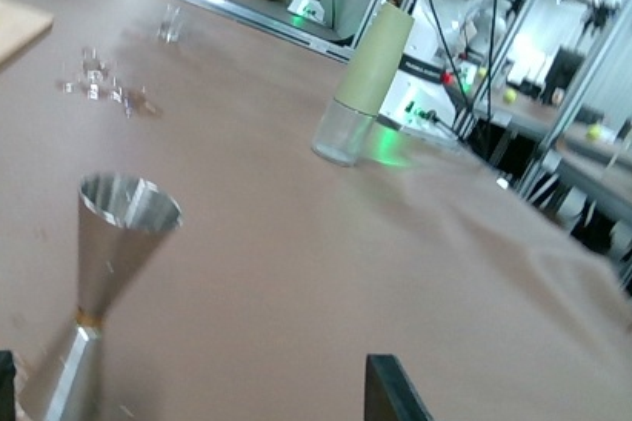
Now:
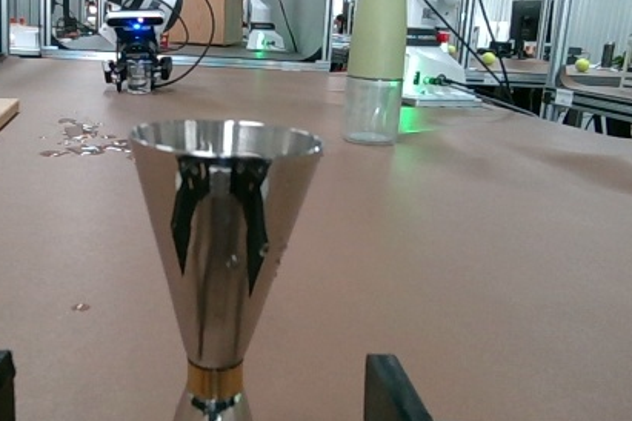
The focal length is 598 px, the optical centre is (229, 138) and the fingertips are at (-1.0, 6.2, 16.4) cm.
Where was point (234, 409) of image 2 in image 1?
[94, 337]
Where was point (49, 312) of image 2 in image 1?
[19, 229]
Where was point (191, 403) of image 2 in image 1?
[74, 326]
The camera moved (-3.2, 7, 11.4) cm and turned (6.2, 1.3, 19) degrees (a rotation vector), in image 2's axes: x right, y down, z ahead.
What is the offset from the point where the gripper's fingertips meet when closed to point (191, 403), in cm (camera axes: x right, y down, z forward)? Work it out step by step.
Match in image 1: (74, 326)
Lens distortion: small
Corrected for the turn = (74, 326) rotated by (-6.2, -1.3, -19) degrees = (137, 445)
Disparity in x = 137 - 191 = -54 px
Pixels from centre = 137 - 229 = -92 px
Depth = (focal length × move right - pixels from centre × move ahead) / disparity = (598 × (-3.2) - (-92) × 11.4) / (-54) = (-1913.6 - (-1048.8)) / (-54) = -864.8 / (-54) = 16.0 cm
Right of the camera = (x - centre x) × depth / focal length = (191 - 229) × 16.0 / 598 = -1.0 cm
Down from the camera = (y - centre y) × depth / focal length = (403 - 138) × 16.0 / 598 = 7.1 cm
From the fingertips = (right, down, depth) - fingertips = (-1.0, 7.1, 16.0) - (-1.0, 6.2, 16.4) = (0.0, 0.9, -0.4) cm
Is that point where the fingertips would close? yes
